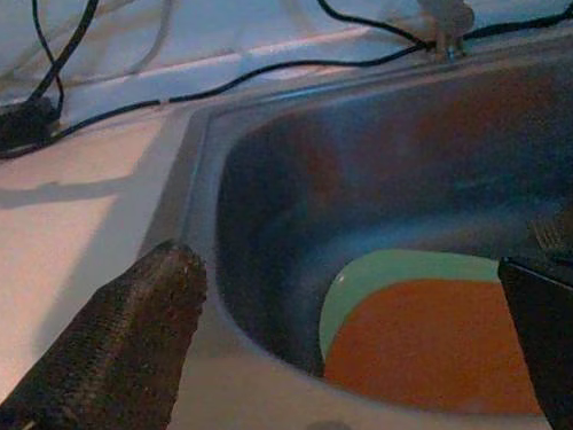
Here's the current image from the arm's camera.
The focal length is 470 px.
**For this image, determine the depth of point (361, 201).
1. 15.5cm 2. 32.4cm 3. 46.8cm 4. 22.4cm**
3

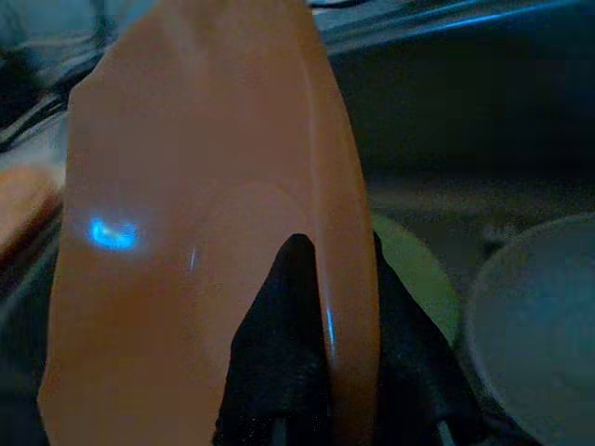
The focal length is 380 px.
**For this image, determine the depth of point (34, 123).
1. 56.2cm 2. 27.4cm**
1

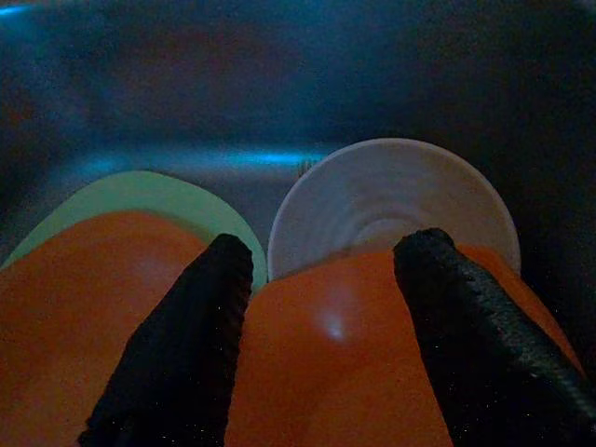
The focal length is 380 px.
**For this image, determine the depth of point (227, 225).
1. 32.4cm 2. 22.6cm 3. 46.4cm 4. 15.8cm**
1

